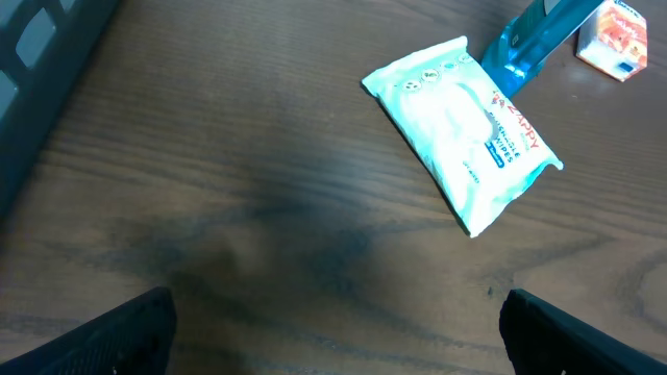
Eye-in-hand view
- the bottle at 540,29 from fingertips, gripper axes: right: 5.4 inches / up: 2.7 inches / forward: 7.0 inches
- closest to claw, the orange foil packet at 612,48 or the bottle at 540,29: bottle
